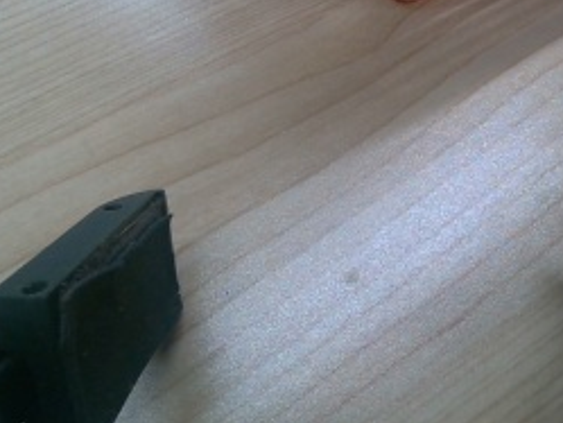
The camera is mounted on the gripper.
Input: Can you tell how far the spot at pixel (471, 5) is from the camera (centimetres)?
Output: Maybe 13.4 centimetres.
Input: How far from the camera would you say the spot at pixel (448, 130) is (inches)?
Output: I'd estimate 4.6 inches.
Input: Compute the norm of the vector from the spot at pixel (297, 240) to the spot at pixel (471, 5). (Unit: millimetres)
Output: roughly 86 millimetres
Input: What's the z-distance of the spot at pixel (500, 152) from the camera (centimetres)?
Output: 11.3 centimetres from the camera.
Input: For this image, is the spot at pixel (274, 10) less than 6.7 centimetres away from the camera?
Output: No
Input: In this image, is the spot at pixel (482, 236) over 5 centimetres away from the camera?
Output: Yes
